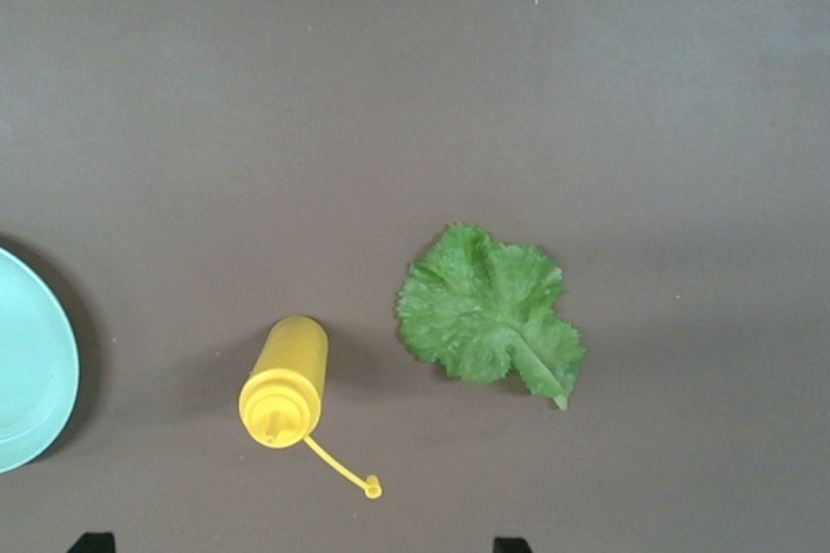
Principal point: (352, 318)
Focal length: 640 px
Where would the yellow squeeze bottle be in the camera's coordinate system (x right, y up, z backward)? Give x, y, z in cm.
-4.0, -4.7, -35.7

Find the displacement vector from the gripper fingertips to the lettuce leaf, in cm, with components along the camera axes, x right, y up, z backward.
10.4, 6.9, -32.6

